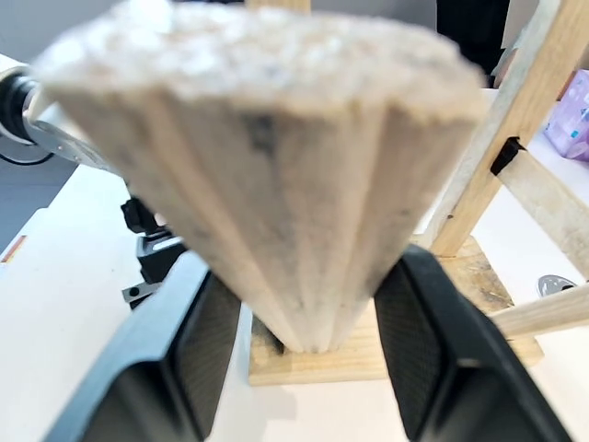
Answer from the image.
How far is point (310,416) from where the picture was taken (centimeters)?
20.6 centimeters
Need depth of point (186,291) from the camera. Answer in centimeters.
6.2 centimeters
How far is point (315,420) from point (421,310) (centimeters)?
18.9 centimeters
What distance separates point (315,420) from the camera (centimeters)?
20.5 centimeters
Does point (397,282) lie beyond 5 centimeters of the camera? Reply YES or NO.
YES
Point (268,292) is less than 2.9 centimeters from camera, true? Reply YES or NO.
NO
